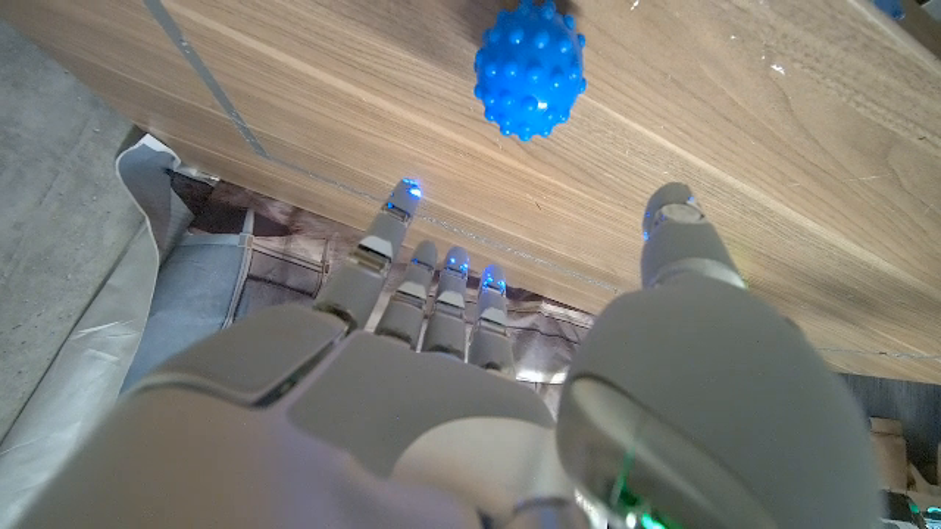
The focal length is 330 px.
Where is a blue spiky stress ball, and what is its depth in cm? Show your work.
Pixel: (531, 78)
Opposite edges: (475, 70), (582, 70)
Apparent span = 582 − 475 = 107 px
True span ≈ 5.4 cm
Distance = focal length × true span ÷ apparent span = 330 × 5.4 ÷ 107 = 16.7 cm
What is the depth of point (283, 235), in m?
0.732
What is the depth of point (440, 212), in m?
0.508
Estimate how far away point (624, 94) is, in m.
0.216
